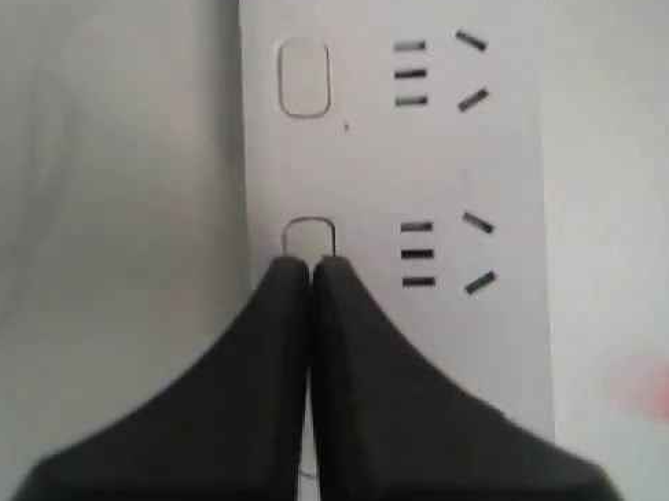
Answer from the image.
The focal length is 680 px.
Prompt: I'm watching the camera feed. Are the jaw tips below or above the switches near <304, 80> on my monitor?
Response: below

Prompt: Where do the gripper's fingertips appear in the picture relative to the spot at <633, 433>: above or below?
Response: above

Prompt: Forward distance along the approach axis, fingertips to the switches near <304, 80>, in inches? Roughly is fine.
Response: 2

